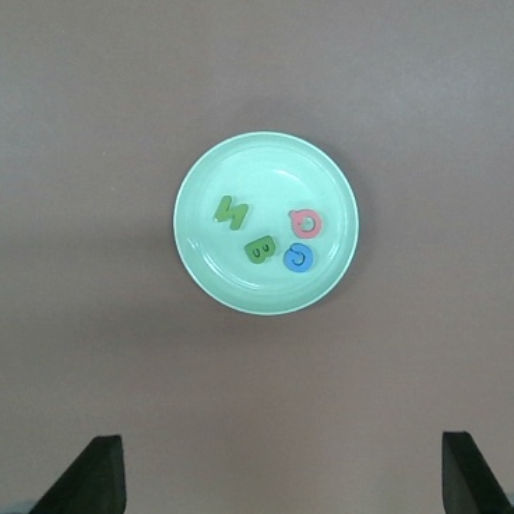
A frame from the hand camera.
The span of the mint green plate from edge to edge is 19.7 centimeters.
